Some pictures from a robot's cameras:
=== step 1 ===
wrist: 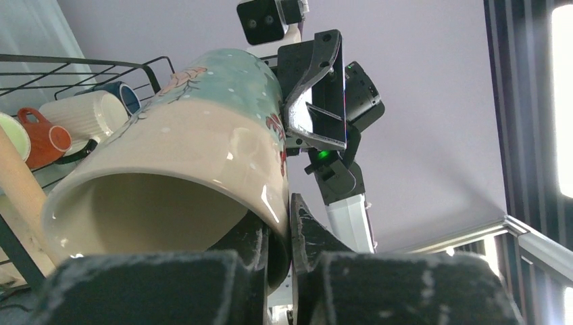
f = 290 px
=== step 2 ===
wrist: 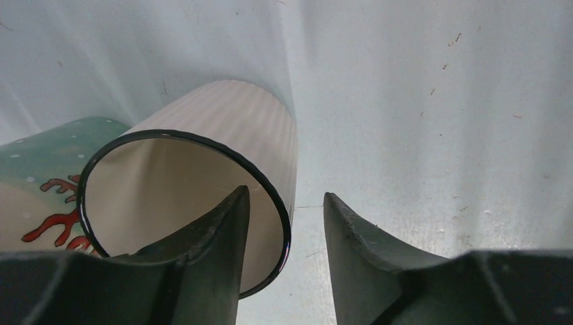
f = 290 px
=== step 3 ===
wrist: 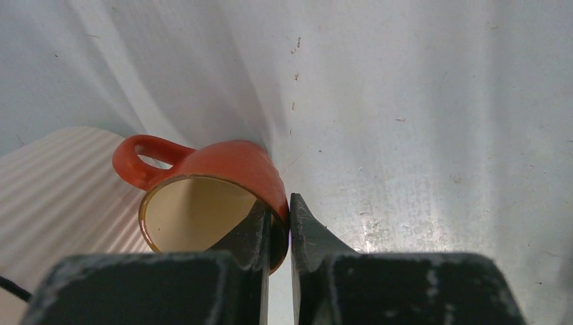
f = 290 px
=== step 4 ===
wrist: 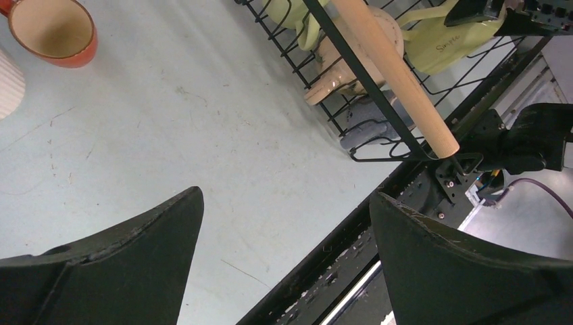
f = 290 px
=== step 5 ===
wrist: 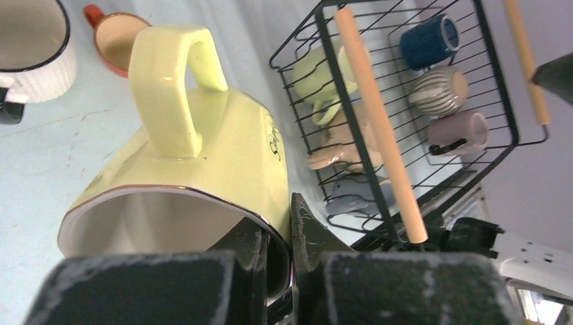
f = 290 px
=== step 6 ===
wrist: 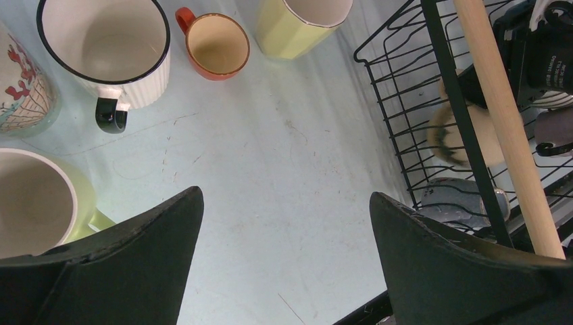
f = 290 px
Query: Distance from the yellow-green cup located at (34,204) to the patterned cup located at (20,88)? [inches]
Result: about 4.9in
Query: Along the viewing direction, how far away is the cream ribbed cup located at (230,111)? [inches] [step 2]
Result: about 4.9in
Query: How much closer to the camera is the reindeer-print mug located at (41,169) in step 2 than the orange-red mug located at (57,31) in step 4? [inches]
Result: 6.4in
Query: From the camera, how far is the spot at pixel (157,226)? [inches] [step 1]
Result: about 5.9in
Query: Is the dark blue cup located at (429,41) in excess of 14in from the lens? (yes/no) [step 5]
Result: yes
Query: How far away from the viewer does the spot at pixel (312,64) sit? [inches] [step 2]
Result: about 6.9in
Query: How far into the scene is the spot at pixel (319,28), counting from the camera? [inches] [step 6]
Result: about 10.9in
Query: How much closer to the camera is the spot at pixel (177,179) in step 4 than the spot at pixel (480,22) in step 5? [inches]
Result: 8.3in
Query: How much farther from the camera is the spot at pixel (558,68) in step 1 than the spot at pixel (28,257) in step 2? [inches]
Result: 67.7in
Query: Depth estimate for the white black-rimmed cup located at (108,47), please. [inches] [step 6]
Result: about 11.7in
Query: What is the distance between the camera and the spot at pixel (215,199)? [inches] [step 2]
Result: about 7.9in
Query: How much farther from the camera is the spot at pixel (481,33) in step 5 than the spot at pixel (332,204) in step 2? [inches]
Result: 17.4in
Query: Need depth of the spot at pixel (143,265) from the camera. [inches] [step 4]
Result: about 3.5in
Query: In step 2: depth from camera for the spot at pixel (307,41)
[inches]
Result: about 6.7in
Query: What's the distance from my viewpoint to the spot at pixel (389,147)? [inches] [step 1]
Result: about 30.7in
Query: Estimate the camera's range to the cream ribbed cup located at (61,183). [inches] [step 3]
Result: about 4.8in
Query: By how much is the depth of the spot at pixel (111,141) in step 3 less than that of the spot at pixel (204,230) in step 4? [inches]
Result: 7.5in
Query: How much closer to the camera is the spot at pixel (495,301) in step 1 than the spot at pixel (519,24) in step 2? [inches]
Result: 4.9in
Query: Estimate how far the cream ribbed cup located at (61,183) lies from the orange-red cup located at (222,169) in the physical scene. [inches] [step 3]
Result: about 2.9in
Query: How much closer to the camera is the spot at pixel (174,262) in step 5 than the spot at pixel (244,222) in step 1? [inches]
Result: 2.6in
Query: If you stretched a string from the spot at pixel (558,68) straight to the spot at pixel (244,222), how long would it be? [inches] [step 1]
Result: about 95.2in
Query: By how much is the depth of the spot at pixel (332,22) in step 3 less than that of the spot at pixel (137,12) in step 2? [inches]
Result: 1.5in
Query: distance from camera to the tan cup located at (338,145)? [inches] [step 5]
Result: about 16.0in
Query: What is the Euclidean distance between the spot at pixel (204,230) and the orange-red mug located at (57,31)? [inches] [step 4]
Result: about 10.4in
